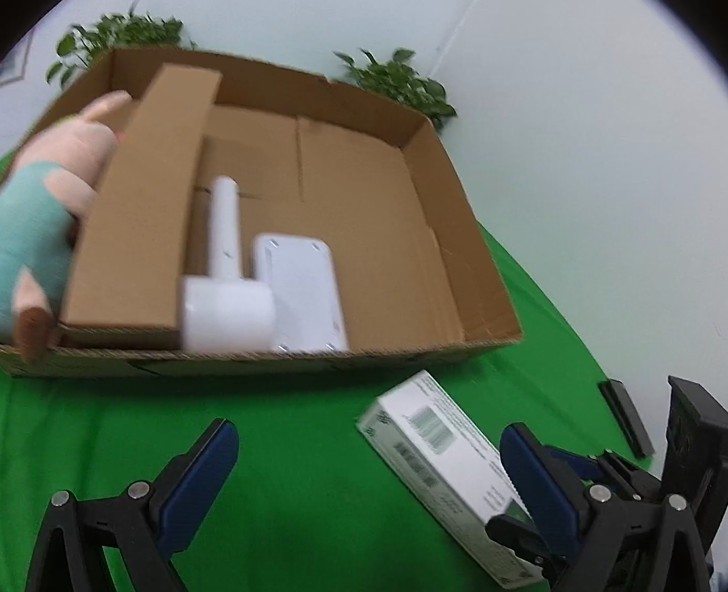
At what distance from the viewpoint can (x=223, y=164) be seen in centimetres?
28.5

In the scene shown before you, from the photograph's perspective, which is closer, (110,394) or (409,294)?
(110,394)

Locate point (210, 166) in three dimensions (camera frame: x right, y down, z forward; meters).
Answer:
(-0.151, -0.131, 0.275)

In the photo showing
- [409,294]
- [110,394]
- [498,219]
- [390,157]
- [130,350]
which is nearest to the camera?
[130,350]

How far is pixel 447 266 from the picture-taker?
0.364 meters

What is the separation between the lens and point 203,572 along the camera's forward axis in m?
0.103

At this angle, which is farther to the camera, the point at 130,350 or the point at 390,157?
the point at 390,157

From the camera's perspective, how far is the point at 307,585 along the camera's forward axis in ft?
0.394

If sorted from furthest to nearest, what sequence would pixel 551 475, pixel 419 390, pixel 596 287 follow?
pixel 596 287 > pixel 419 390 > pixel 551 475

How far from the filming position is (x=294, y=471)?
17.4 centimetres

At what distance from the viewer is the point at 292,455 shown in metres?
0.182

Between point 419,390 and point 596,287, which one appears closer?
point 419,390

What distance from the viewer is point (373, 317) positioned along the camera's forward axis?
28.3cm

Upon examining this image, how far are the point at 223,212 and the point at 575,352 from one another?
0.585m

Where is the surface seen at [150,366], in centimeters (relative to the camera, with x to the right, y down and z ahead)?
(-11.4, 3.4, 14.1)

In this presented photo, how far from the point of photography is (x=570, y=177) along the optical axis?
606mm

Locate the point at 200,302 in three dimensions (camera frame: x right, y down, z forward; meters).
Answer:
(-0.088, 0.002, 0.158)

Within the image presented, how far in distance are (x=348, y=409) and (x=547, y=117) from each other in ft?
2.802

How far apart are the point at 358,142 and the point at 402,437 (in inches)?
14.90

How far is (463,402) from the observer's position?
0.913 feet

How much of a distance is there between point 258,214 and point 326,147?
15.5 centimetres

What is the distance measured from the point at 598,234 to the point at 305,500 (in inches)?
28.02

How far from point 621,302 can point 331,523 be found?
0.652 m
